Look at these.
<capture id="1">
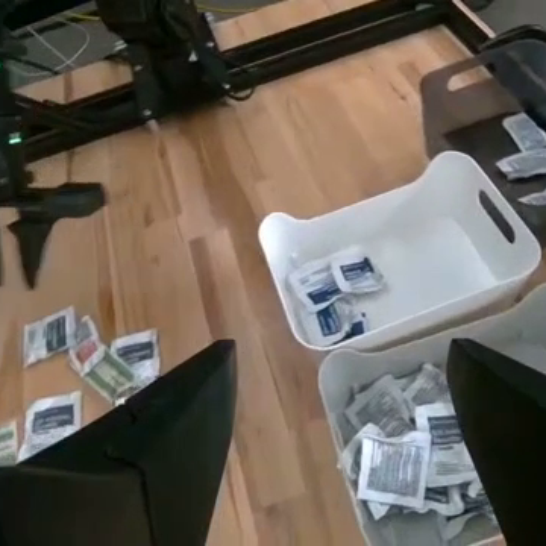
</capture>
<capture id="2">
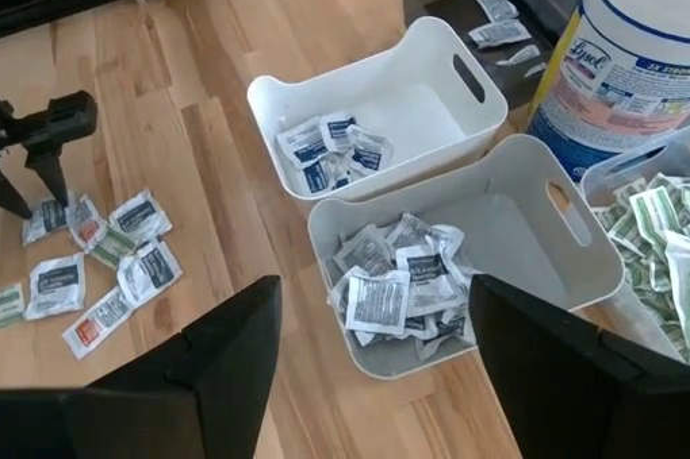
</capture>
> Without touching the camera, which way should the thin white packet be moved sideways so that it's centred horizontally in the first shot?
left
